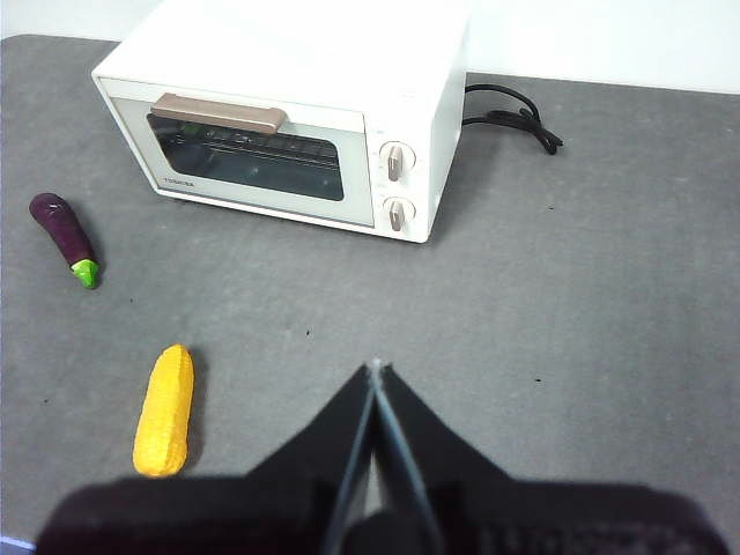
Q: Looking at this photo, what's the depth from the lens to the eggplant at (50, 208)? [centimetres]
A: Roughly 64.4 cm.
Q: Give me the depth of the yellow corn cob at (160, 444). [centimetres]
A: The depth is 46.7 cm.
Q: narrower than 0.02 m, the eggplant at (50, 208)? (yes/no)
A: no
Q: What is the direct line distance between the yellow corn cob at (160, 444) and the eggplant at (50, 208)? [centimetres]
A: I get 36.0 cm.
